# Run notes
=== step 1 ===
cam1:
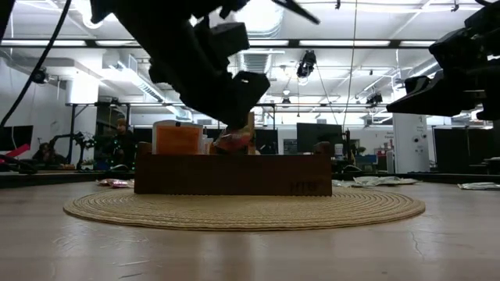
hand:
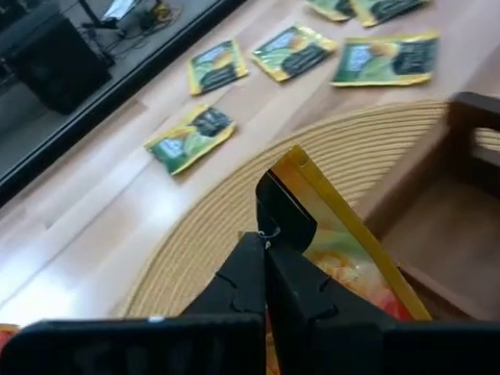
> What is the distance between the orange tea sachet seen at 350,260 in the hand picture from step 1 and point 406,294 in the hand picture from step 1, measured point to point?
22 millimetres
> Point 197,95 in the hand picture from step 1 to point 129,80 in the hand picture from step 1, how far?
105 millimetres
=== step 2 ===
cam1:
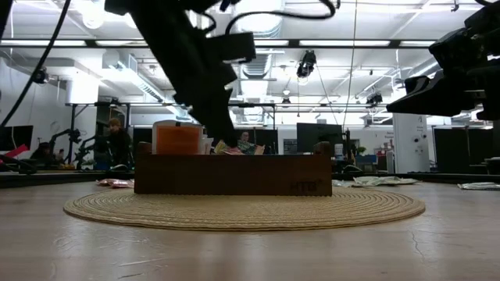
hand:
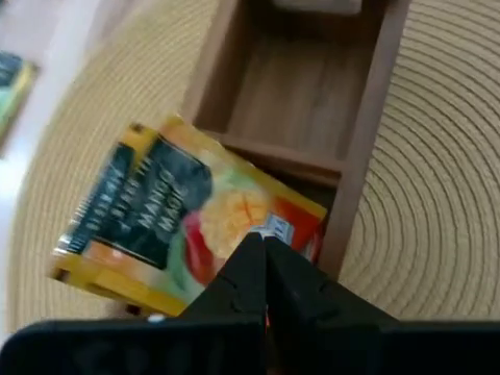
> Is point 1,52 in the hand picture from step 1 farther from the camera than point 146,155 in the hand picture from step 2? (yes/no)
yes
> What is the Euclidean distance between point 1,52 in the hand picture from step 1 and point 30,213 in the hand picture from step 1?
2551 millimetres
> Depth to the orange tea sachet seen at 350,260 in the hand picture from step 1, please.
104 millimetres
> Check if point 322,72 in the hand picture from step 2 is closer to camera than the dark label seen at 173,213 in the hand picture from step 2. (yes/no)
no
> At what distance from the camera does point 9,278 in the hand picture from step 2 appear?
201 millimetres
